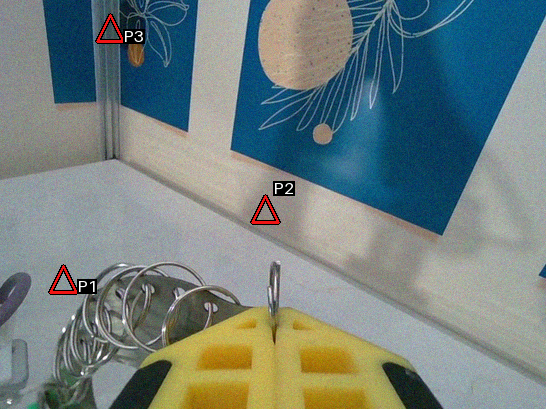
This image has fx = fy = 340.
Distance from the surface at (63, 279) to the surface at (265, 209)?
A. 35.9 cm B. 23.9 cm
A
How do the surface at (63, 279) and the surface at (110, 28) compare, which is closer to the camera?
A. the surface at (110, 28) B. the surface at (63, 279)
B
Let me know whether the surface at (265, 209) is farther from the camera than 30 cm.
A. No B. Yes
B
